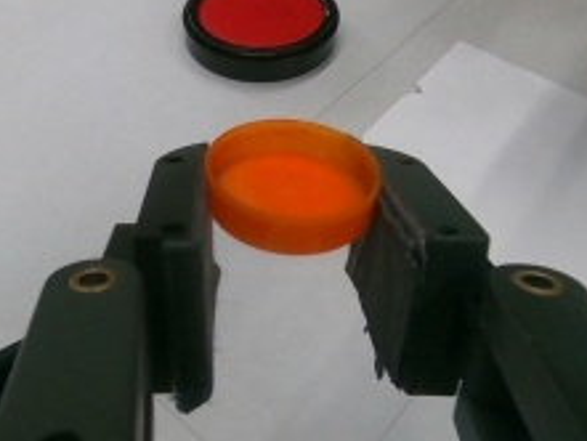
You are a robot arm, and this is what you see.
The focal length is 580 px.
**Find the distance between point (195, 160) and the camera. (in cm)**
10.8 cm

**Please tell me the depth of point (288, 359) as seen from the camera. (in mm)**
171 mm

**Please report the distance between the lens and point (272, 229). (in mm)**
96 mm

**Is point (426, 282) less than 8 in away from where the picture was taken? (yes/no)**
Yes

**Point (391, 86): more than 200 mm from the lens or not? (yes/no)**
Yes

